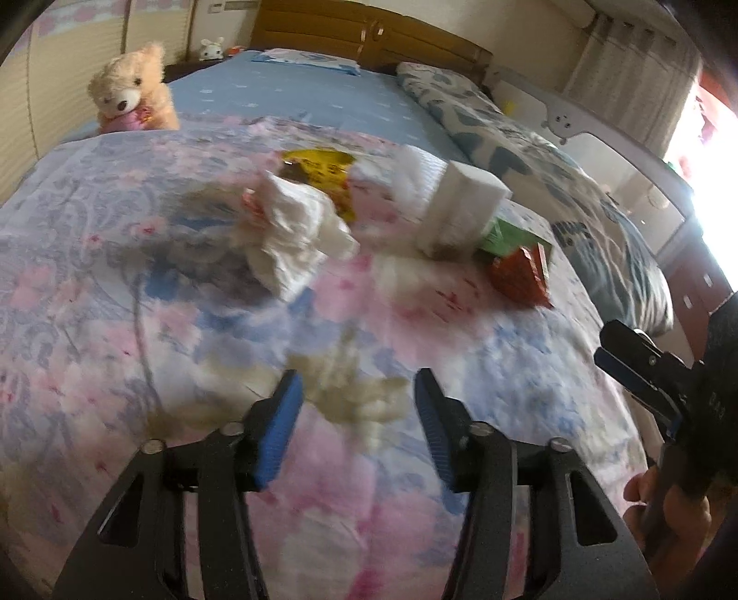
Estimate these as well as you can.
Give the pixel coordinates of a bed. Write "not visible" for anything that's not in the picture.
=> <139, 277>
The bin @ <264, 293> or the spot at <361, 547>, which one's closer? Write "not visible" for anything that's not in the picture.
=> not visible
